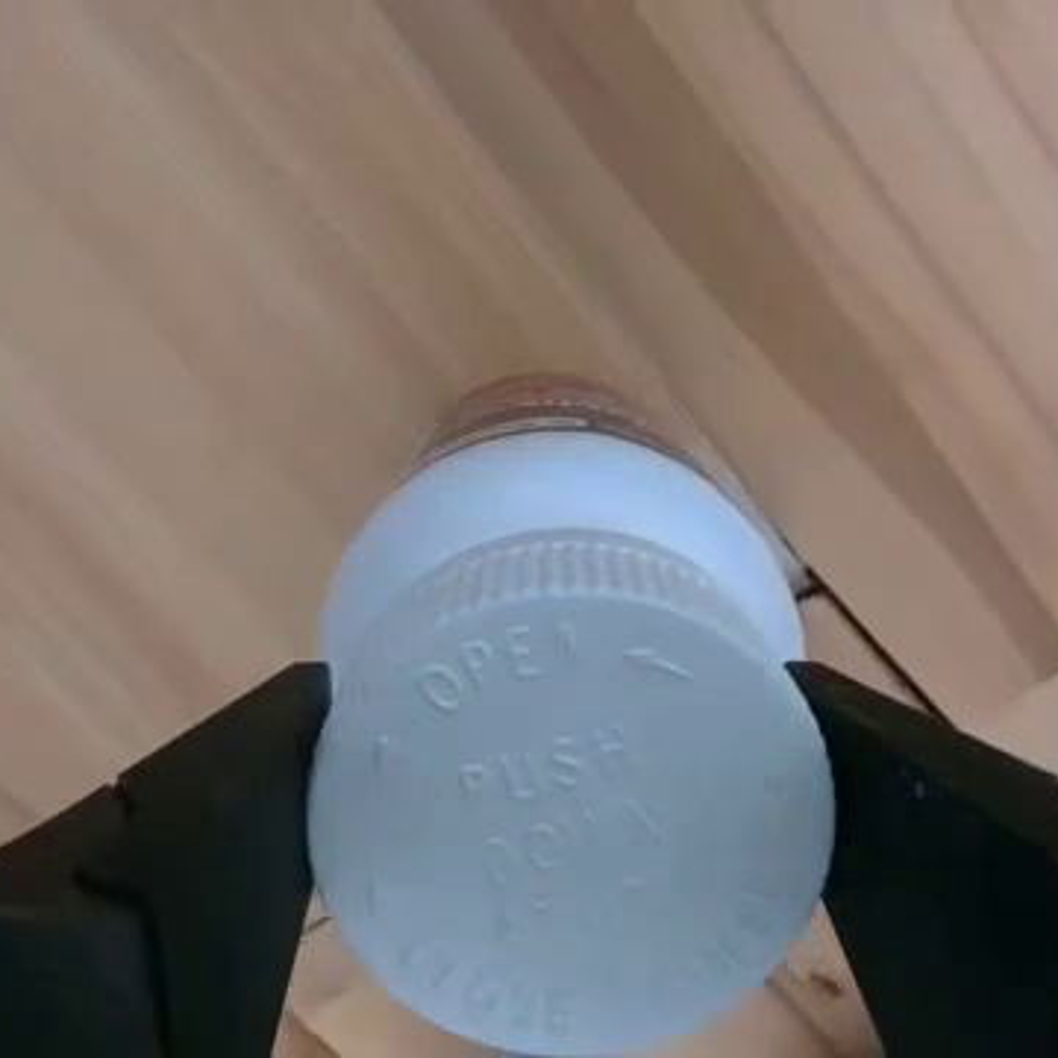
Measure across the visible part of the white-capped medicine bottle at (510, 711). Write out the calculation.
Physical size ≈ 4.6 cm
Opposite edges: (333, 697), (822, 736)
Apparent size = √((822 - 333)² + (736 - 697)²) = 491 px
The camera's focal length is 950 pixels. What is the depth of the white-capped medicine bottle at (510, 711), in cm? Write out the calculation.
Depth = focal length × physical size / apparent size = 950 × 4.6 / 491 = 8.9 cm
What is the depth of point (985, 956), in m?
0.07
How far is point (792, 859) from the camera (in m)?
0.09
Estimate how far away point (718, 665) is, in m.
0.09
